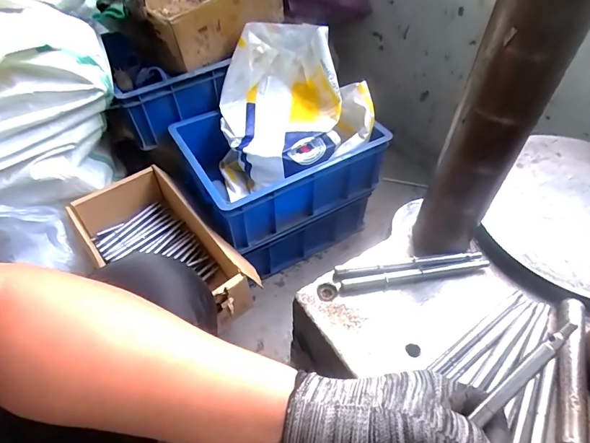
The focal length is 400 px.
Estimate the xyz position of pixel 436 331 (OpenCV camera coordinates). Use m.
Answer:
(0.140, 0.109, 0.399)

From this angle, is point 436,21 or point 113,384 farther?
point 436,21

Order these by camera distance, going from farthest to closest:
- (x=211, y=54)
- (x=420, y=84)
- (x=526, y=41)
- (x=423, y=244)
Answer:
(x=420, y=84)
(x=211, y=54)
(x=423, y=244)
(x=526, y=41)

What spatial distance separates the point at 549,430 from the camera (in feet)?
1.111

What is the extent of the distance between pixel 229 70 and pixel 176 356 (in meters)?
0.692

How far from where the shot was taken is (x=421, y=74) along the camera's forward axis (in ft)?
3.631

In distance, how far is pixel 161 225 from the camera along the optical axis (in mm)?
904

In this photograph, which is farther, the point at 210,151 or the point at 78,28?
the point at 210,151

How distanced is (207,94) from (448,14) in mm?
615

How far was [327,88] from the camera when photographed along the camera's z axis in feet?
2.813

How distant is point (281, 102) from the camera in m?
0.925

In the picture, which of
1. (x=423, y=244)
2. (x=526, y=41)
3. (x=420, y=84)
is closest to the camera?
(x=526, y=41)

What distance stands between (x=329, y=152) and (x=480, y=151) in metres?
0.514

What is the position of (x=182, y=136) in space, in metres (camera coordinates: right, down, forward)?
(-0.248, -0.189, 0.890)

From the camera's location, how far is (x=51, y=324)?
27.6 centimetres

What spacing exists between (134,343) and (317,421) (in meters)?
0.136

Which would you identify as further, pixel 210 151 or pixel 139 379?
pixel 210 151

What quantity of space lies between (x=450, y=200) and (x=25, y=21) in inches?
30.03

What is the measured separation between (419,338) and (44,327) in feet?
1.050

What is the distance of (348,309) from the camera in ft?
1.367

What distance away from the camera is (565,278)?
41.7 centimetres

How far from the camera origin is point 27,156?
28.46 inches

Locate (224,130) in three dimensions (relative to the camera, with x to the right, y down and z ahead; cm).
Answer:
(-15.5, -20.1, 88.6)
